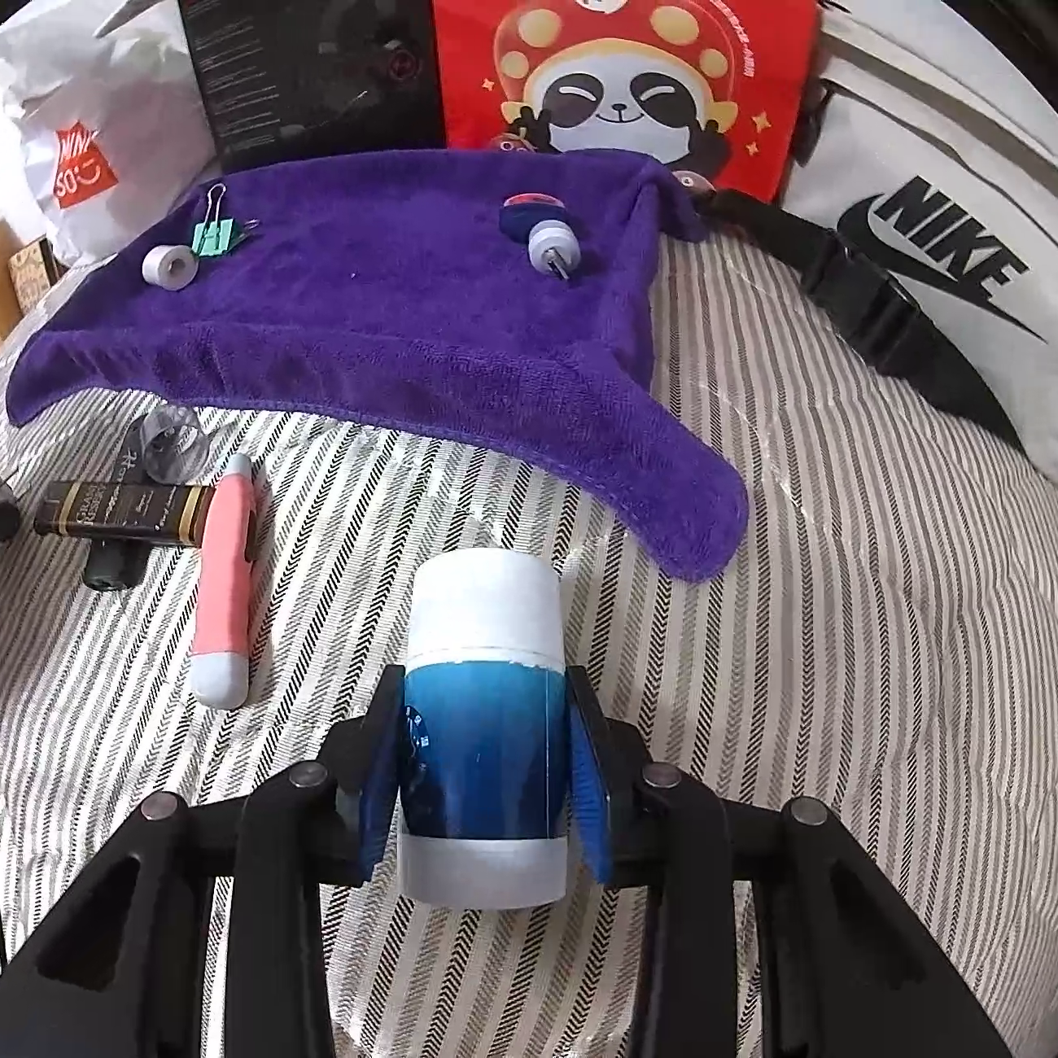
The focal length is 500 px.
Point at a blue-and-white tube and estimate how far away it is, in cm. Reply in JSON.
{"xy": [485, 762], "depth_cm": 8.8}
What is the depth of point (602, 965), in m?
0.09
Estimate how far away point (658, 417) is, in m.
0.12
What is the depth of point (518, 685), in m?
0.09
